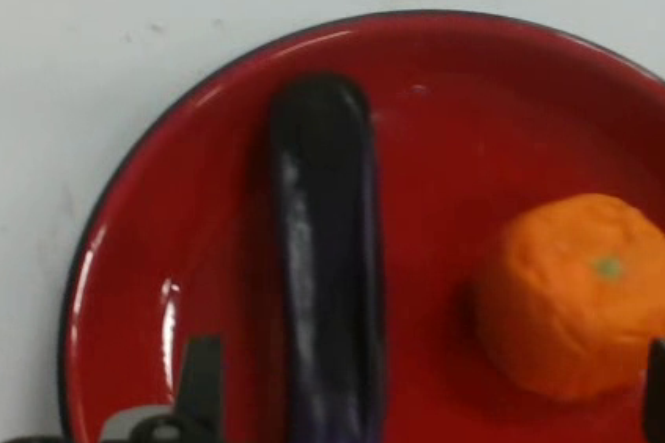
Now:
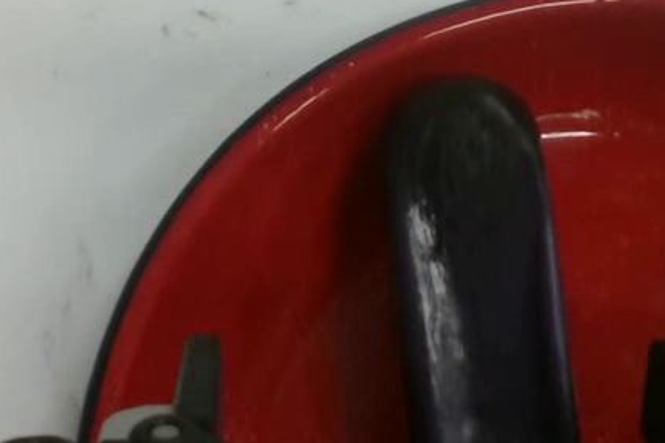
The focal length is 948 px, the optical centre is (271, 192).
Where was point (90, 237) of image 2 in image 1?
[70, 182]
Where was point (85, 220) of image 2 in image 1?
[67, 170]
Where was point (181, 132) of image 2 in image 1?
[136, 111]
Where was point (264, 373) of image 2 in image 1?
[188, 268]
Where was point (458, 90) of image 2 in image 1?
[317, 80]
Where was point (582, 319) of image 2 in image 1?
[399, 235]
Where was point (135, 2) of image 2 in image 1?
[106, 19]
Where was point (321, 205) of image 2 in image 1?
[229, 158]
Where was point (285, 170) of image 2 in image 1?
[204, 133]
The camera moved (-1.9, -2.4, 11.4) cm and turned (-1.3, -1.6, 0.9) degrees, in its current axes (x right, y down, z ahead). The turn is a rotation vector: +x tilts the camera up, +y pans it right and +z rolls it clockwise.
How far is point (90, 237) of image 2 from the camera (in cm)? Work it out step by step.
Match in image 1: (70, 182)
Lens distortion: small
Without the rotation = (70, 182) rotated by (1.3, 1.6, -0.9) degrees = (97, 164)
Disparity in y = 164 - 237 = -73 px
Pixels from centre = 164 - 192 = -28 px
Depth = (focal length · move down - pixels from centre · move ahead) / disparity = (948 · (-2.4) - (-28) · 11.4) / (-73) = (-2275.2 - (-319.2)) / (-73) = -1956 / (-73) = 26.8 cm
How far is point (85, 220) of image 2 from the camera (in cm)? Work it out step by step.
Match in image 1: (67, 170)
Lens distortion: small
Without the rotation = (67, 170) rotated by (1.3, 1.6, -0.9) degrees = (94, 152)
Disparity in y = 152 - 220 = -68 px
Pixels from centre = 152 - 192 = -40 px
Depth = (focal length · move down - pixels from centre · move ahead) / disparity = (948 · (-2.4) - (-40) · 11.4) / (-68) = (-2275.2 - (-456)) / (-68) = -1819.2 / (-68) = 26.8 cm
